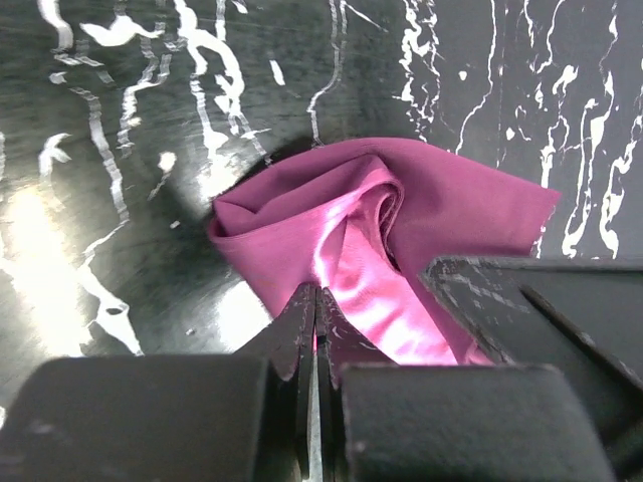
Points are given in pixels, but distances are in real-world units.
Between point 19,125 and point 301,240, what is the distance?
107 millimetres

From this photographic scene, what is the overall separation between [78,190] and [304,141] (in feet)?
0.308

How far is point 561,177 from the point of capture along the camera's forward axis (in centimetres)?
25.5

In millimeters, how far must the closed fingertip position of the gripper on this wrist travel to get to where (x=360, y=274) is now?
52

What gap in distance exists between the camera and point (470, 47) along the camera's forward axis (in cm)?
20.4

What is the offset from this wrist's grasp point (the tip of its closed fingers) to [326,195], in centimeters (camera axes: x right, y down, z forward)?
(0.3, -3.8, 0.2)

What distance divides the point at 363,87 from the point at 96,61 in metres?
0.110

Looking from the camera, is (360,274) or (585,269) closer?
(585,269)

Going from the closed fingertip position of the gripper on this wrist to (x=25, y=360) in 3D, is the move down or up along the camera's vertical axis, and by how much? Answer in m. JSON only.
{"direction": "down", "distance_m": 0.026}

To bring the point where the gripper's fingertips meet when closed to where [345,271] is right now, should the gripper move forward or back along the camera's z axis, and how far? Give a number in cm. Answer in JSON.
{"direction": "forward", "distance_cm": 4.4}

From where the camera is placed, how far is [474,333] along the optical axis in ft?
0.434

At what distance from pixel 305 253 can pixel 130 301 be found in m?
0.080

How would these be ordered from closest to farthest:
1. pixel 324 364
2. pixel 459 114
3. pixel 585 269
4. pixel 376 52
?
pixel 324 364 < pixel 585 269 < pixel 376 52 < pixel 459 114

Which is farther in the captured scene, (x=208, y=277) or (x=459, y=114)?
(x=459, y=114)

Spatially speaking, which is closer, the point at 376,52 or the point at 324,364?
the point at 324,364

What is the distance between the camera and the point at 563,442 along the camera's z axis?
0.030 metres

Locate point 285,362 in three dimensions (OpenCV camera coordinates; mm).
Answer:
(-7, 23, 77)

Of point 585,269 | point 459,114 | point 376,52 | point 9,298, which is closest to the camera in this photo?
point 585,269

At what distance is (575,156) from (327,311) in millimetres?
232

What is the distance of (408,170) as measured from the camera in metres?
0.151

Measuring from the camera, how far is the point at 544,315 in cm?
12.3

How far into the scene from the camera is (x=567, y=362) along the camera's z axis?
11.3cm

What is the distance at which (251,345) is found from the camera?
8.6 centimetres

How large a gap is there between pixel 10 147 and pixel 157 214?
5.3cm

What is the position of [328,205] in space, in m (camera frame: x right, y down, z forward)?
(0.002, -0.014, 0.140)

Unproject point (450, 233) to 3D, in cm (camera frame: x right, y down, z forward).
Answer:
(4.8, -0.4, 14.9)

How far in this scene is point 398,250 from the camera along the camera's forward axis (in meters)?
0.159
